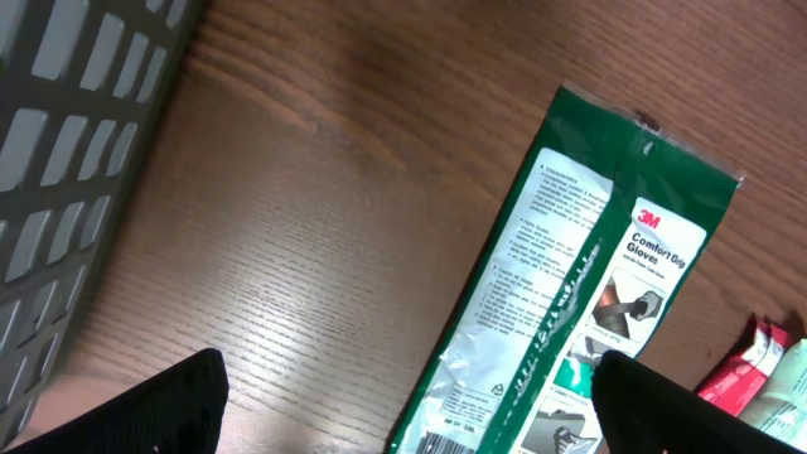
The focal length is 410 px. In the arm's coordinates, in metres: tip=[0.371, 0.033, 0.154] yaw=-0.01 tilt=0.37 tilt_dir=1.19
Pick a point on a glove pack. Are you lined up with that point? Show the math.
Glove pack: pixel (593, 290)
Going straight down, the gripper lands at: (369, 254)
Gap right in the image ≈ 0.139 m
Gap up in the image ≈ -0.023 m
Image right, in the arm's axes = (cos(yaw), sin(yaw)) = (cos(-0.01), sin(-0.01)) = (1.000, -0.010)
Image up, in the arm's axes = (-sin(yaw), cos(yaw)) = (0.010, 1.000)
Move = gap right · image right + gap up · image up = 0.139 · (1.000, -0.010) + (-0.023) · (0.010, 1.000) = (0.139, -0.024) m
New position = tip + move = (0.371, 0.033) + (0.139, -0.024) = (0.510, 0.009) m
Length of the move = √(0.139² + (-0.024)²) = 0.141 m
Lined up (within 0.02 m)? 0.141 ≥ 0.02, so no
